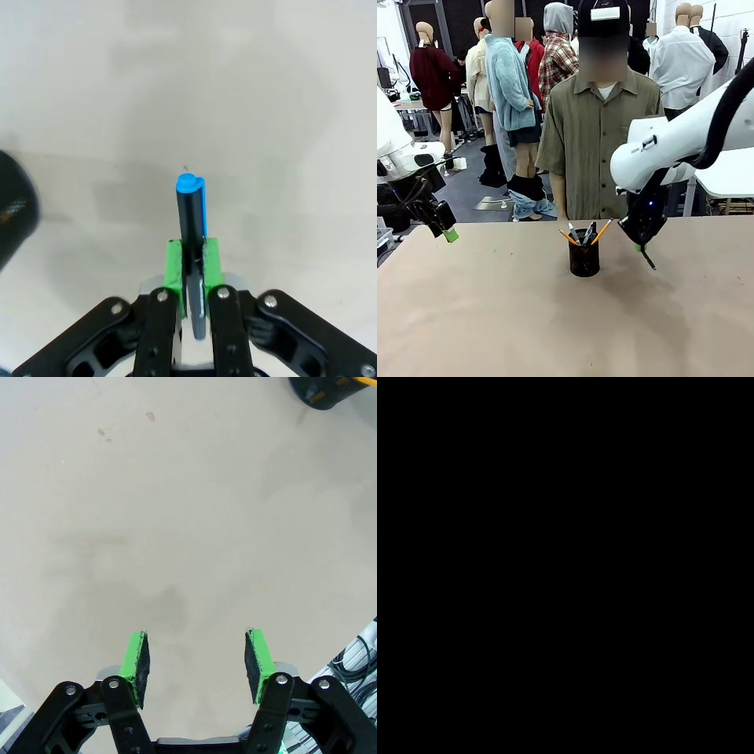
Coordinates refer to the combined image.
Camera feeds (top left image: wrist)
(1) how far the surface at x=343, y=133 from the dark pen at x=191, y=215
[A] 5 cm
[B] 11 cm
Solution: B
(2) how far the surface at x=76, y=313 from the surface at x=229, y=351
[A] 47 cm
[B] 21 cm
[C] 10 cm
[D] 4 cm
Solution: B
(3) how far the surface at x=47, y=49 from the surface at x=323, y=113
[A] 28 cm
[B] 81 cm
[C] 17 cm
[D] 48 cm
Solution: C
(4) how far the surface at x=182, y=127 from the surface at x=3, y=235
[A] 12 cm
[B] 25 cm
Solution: A
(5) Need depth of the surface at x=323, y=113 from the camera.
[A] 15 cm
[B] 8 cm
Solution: A
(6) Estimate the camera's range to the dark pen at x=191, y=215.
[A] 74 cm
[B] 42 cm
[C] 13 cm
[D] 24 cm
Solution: C
